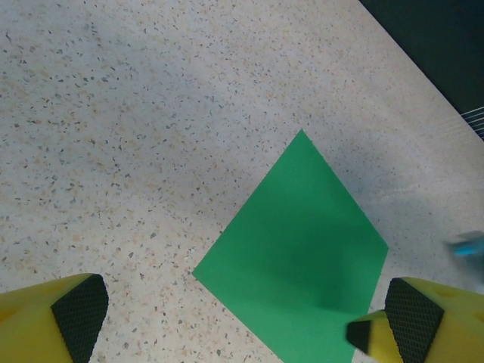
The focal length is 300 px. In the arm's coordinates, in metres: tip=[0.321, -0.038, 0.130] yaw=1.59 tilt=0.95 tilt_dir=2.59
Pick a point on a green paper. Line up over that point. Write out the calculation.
Green paper: pixel (295, 264)
Where the gripper would land: (133, 277)
Offset right in the image ~ 0.145 m
Offset up in the image ~ 0.009 m
Image right, in the arm's axes = (cos(yaw), sin(yaw)) = (cos(1.59), sin(1.59)) = (-0.019, 1.000)
Image up, in the arm's axes = (-sin(yaw), cos(yaw)) = (-1.000, -0.019)
Move = offset right * image right + offset up * image up = 0.145 * (-0.019, 1.000) + 0.009 * (-1.000, -0.019) = (-0.012, 0.145) m
Goal = tip + move = (0.321, -0.038) + (-0.012, 0.145) = (0.309, 0.107) m
Length of the move = sqrt((-0.012)**2 + 0.145**2) = 0.145 m
Lined up already (within 0.02 m)? 0.145 >= 0.02, so no
